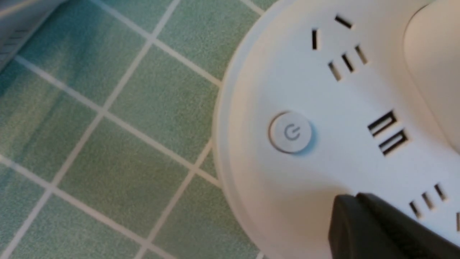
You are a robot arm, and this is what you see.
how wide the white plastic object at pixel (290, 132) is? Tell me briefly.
That'd be about 1.6 centimetres.

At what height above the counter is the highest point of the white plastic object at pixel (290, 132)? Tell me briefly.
It reaches 3.1 centimetres.

